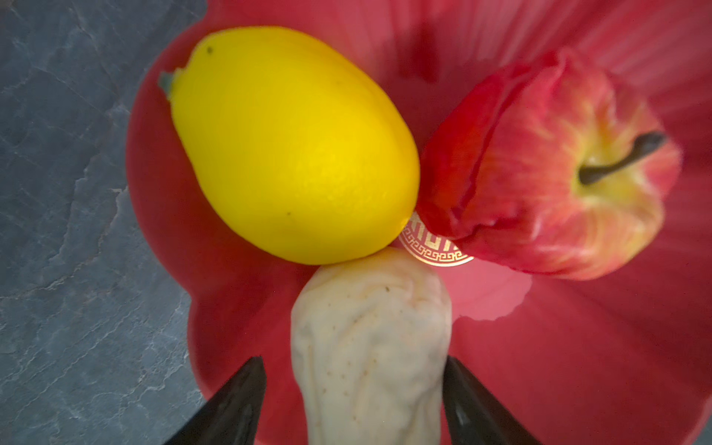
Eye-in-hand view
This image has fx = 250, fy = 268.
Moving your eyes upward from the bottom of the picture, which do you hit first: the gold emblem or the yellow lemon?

the gold emblem

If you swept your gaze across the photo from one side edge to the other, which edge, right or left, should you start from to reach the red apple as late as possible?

left

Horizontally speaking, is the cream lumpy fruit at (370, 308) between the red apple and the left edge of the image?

yes

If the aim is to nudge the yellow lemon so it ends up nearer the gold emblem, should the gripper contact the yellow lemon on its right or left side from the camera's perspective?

left

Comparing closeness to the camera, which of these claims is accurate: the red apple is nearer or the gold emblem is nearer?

the red apple is nearer

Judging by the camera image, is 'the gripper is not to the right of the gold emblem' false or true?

true

